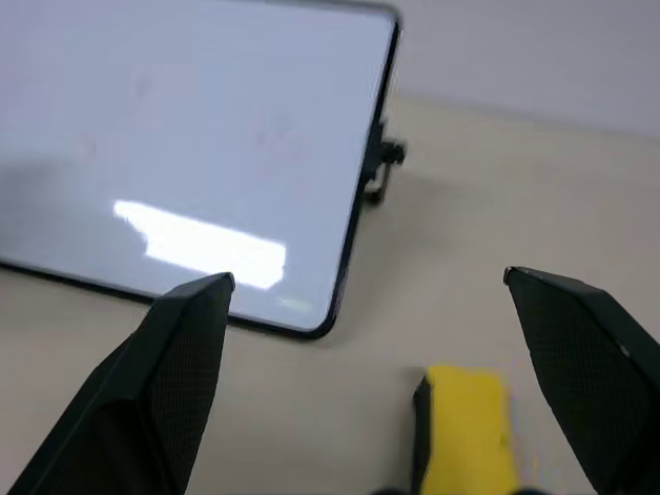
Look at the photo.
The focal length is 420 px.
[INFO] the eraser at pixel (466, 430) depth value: 16.2 cm
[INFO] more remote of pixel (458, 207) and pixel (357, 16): pixel (458, 207)
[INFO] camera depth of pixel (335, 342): 20.3 cm
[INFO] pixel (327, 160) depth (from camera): 21.9 cm
